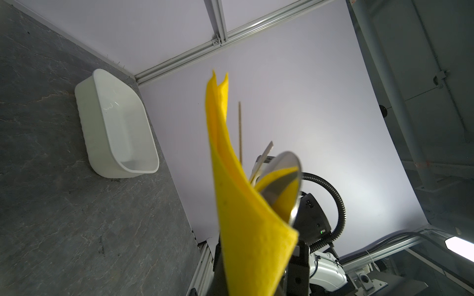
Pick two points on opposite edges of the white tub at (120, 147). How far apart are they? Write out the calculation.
Actual span: about 16.8 cm
Edge pixels: (82, 131), (146, 115)
Span in the image = sqrt((146 - 82)^2 + (131 - 115)^2) = 66 px
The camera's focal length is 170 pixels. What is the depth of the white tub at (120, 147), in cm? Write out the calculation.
Distance = focal length * actual span / span in the image = 170 * 16.8 / 66 = 43.3 cm
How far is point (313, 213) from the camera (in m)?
0.243
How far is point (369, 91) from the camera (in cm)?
72.3
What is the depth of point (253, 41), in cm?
71.5
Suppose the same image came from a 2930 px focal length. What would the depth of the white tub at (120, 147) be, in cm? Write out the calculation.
Distance = focal length * actual span / span in the image = 2930 * 16.8 / 66 = 745.8 cm
